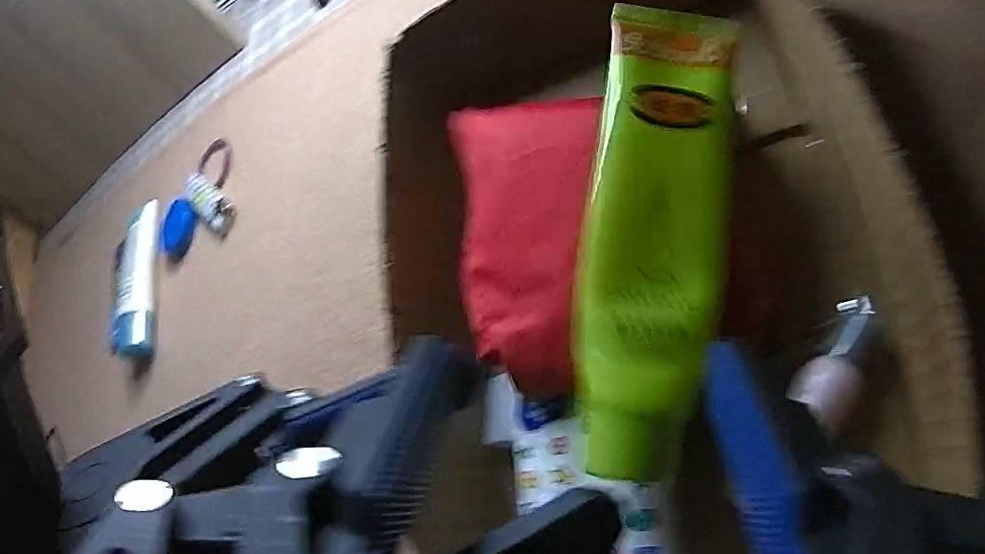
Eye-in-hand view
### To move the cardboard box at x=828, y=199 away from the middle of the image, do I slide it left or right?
right

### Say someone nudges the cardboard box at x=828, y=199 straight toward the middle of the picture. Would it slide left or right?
left

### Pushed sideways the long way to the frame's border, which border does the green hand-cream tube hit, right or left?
left

